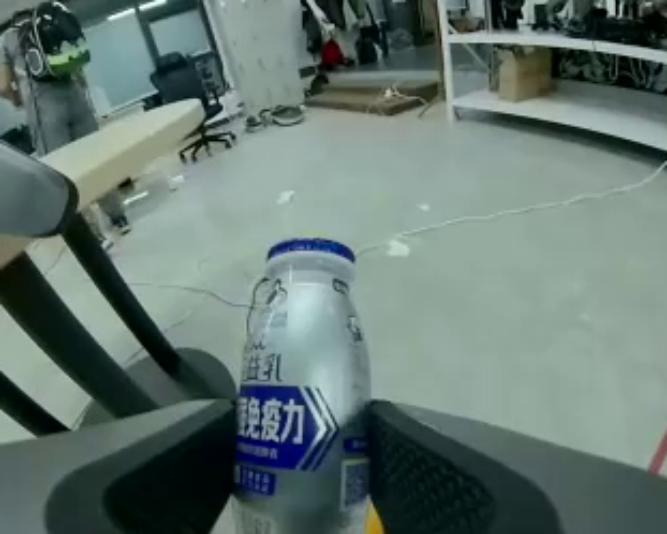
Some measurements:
i need the depth for the point at [485, 20]
2.21 m
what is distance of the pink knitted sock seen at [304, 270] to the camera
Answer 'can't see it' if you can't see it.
can't see it
At which pixel can you see a small silvery drink bottle, and how far away, in m? Answer 'can't see it' if you can't see it.
[307, 404], 0.09 m
